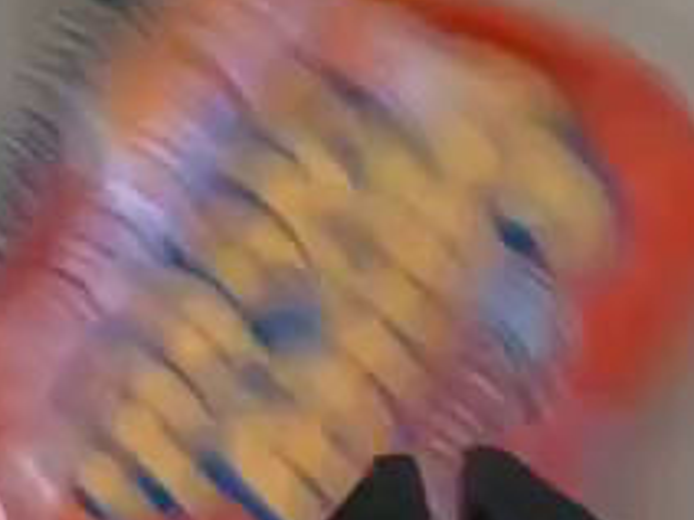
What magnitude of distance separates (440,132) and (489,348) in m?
0.031

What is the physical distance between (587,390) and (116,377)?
0.228 feet

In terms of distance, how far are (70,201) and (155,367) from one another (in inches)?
1.23

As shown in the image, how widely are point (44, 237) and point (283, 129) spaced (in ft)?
0.143

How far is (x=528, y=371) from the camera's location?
144 mm

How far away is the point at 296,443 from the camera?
150 mm

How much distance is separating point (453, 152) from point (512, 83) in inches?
0.48

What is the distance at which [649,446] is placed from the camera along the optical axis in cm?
15.9

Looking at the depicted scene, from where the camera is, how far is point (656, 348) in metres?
0.149

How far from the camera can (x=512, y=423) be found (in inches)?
5.67

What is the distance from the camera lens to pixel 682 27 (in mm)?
172

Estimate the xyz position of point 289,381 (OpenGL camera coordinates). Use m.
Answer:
(-0.008, -0.017, -0.151)

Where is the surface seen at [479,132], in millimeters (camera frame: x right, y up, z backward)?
(18, 17, -149)

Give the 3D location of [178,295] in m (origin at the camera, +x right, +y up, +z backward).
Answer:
(-0.025, -0.006, -0.159)

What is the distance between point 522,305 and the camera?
0.475 ft

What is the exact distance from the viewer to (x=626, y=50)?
174 millimetres

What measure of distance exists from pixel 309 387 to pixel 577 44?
0.197ft

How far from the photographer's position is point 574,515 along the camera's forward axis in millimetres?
86
